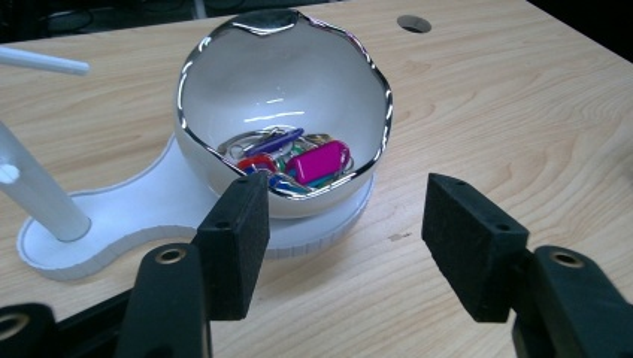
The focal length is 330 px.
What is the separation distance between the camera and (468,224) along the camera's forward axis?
7.9 centimetres

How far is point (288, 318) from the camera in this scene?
0.203m

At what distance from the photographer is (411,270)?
9.07 inches

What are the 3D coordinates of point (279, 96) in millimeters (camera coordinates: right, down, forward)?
(-28, -64, 250)

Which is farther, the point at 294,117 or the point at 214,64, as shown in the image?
the point at 294,117

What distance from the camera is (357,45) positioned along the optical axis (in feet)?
0.712

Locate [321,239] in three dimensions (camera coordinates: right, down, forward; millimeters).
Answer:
(3, 41, 224)

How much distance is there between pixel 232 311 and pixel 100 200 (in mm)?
196

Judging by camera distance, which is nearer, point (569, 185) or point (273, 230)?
point (273, 230)

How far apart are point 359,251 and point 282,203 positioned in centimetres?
8.6

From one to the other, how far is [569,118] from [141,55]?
18.58 inches

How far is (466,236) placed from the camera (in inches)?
3.14

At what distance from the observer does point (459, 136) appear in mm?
319

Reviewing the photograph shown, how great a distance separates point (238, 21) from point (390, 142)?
0.176m

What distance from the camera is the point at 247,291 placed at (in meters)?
0.078

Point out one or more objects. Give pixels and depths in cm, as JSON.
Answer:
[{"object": "bowl", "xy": [284, 96], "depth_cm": 25.0}]

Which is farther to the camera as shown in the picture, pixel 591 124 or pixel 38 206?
pixel 591 124

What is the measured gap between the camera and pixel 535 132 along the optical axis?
336 mm
